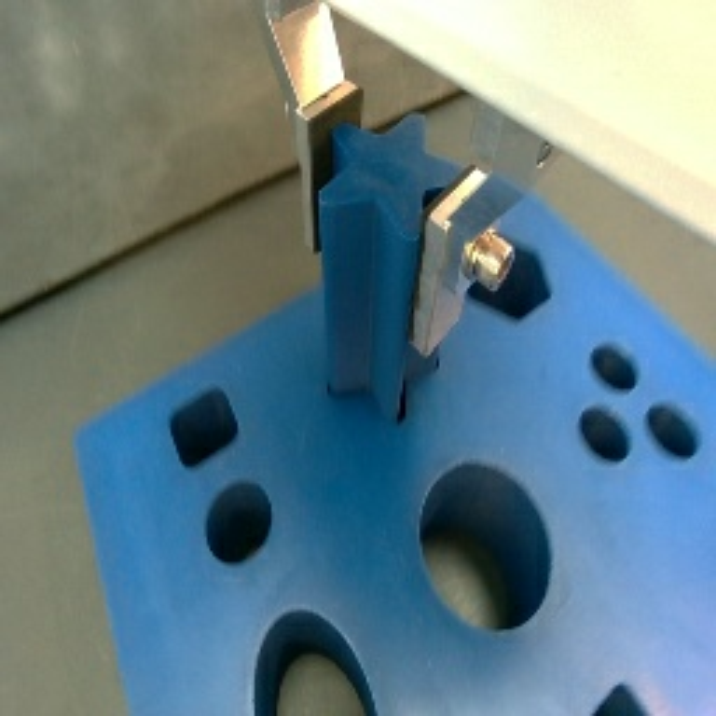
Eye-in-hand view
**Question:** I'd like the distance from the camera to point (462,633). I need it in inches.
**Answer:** That's 5.3 in.

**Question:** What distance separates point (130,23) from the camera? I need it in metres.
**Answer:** 0.265 m.

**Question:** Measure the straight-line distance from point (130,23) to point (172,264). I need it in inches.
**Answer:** Around 4.4 in.

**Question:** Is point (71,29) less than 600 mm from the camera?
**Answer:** yes

